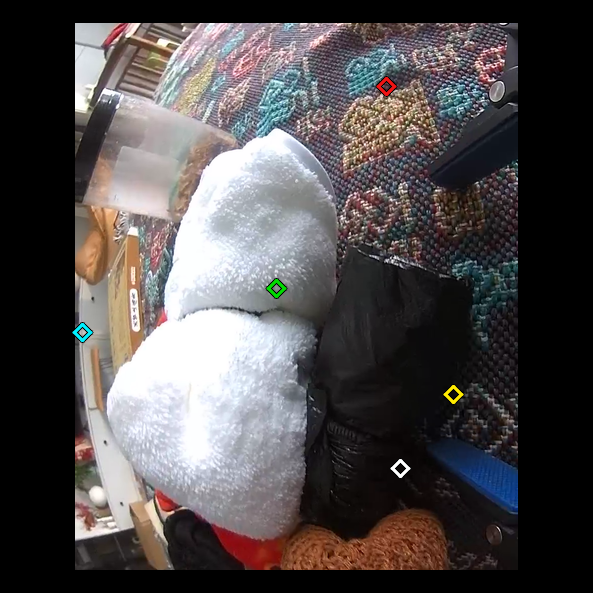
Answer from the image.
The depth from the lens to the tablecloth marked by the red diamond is thirteen centimetres.
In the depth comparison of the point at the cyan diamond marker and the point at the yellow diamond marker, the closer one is the point at the yellow diamond marker.
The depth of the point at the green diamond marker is ten centimetres.
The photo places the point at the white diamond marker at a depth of nine centimetres.
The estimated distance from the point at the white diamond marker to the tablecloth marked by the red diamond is eighteen centimetres.
